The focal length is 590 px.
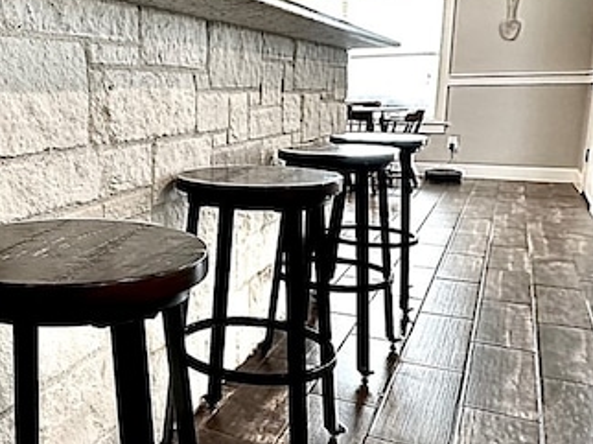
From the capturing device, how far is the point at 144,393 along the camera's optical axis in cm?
69

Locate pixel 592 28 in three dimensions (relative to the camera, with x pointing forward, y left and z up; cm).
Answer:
(550, -270, 178)

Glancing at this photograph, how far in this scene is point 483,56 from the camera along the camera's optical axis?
19.4 feet

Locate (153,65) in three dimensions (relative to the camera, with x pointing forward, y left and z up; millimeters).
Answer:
(1301, 324, 355)

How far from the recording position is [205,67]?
152 cm

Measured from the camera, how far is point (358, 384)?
1807 millimetres

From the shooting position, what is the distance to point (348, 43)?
2501mm

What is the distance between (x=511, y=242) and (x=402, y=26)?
3758 millimetres

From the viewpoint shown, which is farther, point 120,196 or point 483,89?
point 483,89

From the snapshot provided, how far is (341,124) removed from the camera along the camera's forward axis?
9.56 ft

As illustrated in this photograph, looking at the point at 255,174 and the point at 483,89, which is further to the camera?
the point at 483,89

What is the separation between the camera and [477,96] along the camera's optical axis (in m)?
6.01

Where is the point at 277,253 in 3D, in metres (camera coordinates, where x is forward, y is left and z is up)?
(1.97, 0.07, -0.10)

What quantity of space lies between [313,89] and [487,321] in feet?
3.80

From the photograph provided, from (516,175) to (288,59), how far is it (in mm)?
4489

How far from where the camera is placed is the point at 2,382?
0.98 metres

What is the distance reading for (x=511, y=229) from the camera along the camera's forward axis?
12.7 feet

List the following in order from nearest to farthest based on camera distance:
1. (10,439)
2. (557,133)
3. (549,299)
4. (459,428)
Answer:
(10,439), (459,428), (549,299), (557,133)

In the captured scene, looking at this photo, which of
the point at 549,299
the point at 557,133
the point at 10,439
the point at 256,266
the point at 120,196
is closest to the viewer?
the point at 10,439

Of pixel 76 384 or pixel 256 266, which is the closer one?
pixel 76 384

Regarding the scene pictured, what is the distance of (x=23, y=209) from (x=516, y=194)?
4.85 metres

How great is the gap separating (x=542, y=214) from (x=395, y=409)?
314 cm

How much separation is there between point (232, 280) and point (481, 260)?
5.73ft
